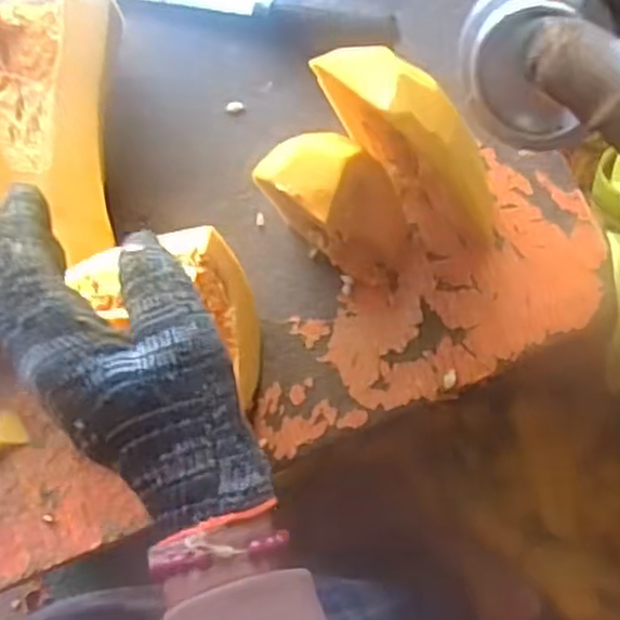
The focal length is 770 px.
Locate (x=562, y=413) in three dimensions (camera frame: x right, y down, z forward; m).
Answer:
(0.245, 0.101, 0.712)

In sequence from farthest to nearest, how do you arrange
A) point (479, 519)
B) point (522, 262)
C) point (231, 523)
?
point (479, 519) > point (522, 262) > point (231, 523)

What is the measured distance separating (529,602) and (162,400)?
0.532m

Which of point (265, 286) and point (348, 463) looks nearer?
point (265, 286)

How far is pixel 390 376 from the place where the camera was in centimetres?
49.3

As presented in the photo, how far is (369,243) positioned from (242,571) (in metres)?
0.240

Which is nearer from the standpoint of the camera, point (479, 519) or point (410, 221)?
point (410, 221)

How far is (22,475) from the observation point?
52.9cm

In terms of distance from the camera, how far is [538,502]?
0.707 metres

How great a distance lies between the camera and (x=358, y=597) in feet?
1.551

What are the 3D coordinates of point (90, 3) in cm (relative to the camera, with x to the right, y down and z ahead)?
(-13.2, -18.6, 54.3)

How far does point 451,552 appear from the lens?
0.730 meters

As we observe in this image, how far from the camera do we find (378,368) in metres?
0.497

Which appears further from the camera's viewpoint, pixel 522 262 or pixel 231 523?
pixel 522 262

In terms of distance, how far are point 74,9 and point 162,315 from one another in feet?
0.984

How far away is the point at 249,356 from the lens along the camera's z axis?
0.502m

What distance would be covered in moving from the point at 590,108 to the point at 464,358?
24.4cm

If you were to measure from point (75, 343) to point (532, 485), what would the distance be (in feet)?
1.716

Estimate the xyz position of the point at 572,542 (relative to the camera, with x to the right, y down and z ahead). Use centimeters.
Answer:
(25.5, 22.5, 69.2)

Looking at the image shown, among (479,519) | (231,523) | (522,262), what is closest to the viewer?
(231,523)

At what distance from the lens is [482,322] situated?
1.604 feet

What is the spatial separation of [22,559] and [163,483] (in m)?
0.251

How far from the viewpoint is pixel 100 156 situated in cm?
53.7
